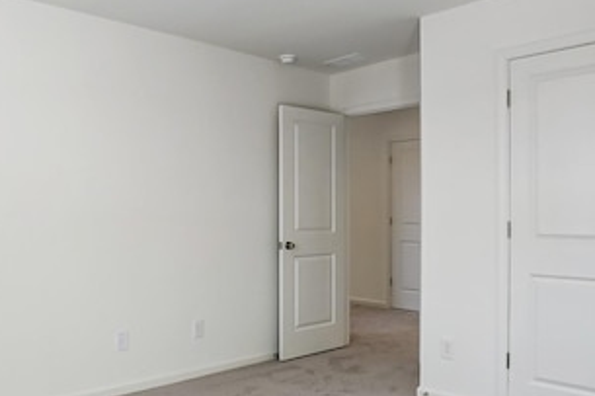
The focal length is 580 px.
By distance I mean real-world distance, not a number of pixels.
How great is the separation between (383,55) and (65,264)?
9.65ft

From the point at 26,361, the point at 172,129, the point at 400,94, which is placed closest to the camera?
the point at 26,361

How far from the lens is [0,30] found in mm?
3205

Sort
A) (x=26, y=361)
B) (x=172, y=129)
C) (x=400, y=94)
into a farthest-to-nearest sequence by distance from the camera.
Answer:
(x=400, y=94)
(x=172, y=129)
(x=26, y=361)

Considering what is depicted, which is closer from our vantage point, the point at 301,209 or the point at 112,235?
the point at 112,235

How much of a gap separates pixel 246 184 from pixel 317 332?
4.71 ft

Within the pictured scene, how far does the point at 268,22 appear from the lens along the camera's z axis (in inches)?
152

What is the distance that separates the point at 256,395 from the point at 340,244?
177 centimetres

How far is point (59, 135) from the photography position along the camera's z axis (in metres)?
3.46

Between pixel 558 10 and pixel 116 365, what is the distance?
3396 millimetres

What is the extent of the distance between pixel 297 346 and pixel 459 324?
1.56m

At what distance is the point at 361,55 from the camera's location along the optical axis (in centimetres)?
473

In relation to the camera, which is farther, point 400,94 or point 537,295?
point 400,94

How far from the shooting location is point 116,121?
376 cm

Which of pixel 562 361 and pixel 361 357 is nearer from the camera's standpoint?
pixel 562 361

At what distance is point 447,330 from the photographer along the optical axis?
376 centimetres

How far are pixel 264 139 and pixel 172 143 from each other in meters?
0.91

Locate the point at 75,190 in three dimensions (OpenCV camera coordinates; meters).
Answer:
(-1.42, -0.05, 3.54)

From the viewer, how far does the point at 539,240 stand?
3419 mm

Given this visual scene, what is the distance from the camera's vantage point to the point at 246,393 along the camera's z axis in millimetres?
3811

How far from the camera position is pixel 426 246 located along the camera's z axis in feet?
12.7

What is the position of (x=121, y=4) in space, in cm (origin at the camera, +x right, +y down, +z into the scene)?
(-109, -118, 346)

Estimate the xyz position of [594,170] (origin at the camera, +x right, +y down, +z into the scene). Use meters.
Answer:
(1.54, -0.14, 3.24)
